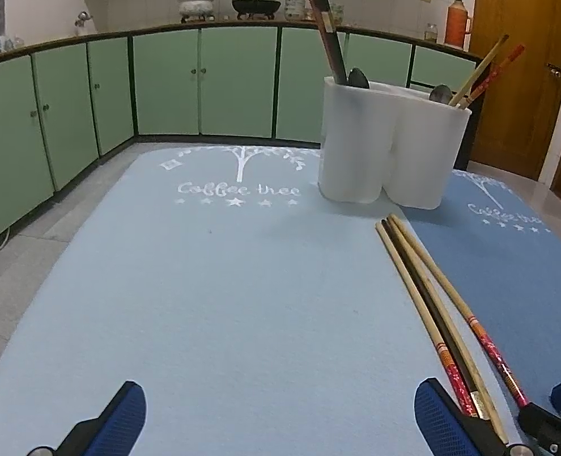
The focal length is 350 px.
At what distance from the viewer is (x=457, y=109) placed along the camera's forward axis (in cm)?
30.1

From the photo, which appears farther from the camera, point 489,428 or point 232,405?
point 232,405

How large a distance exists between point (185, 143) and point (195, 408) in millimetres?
2176

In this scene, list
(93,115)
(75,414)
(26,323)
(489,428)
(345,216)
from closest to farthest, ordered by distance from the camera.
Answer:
(489,428)
(75,414)
(26,323)
(345,216)
(93,115)

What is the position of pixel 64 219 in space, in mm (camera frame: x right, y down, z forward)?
(-943, -73, 1317)

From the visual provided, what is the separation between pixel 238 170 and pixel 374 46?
168.1 cm

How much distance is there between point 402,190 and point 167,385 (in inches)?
12.01

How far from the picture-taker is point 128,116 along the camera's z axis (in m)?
2.041

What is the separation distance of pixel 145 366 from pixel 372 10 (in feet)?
8.241

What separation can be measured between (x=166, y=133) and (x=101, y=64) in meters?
0.669

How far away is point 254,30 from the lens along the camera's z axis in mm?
1746

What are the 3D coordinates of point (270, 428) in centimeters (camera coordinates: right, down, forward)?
(-0.5, 9.7, 15.0)

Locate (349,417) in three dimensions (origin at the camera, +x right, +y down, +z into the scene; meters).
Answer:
(0.036, 0.096, 0.157)

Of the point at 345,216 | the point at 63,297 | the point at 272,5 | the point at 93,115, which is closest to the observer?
the point at 63,297

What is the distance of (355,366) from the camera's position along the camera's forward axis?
0.186 meters

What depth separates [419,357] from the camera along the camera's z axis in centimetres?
19.2

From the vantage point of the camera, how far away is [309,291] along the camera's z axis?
24.0 centimetres

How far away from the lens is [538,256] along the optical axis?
311 millimetres

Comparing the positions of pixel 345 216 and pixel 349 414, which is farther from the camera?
pixel 345 216

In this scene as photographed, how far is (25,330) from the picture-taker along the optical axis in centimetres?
18.7

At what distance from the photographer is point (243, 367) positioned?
0.182 m

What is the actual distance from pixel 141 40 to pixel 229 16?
66.5 centimetres

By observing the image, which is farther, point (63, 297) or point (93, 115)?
point (93, 115)
